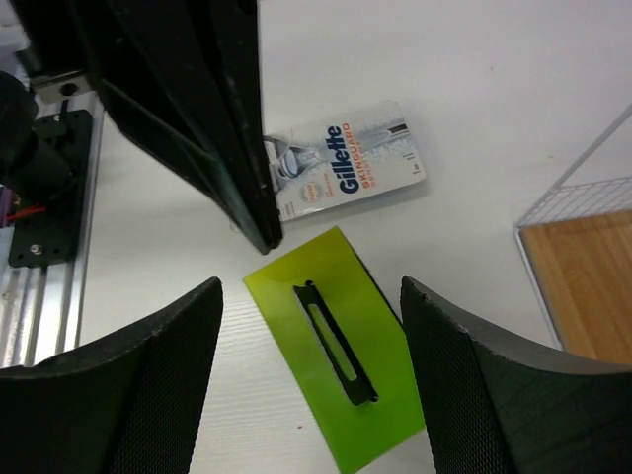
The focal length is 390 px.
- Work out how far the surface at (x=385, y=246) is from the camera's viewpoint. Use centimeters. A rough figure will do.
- Approximately 38 centimeters
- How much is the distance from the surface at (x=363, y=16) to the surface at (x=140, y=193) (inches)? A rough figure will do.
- Approximately 14 inches
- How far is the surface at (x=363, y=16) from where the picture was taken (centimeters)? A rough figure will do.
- Approximately 50 centimeters
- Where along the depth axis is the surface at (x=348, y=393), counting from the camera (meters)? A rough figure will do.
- Approximately 0.16 meters
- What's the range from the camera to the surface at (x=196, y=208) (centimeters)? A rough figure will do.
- Approximately 41 centimeters
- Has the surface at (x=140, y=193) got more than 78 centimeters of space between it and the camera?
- No
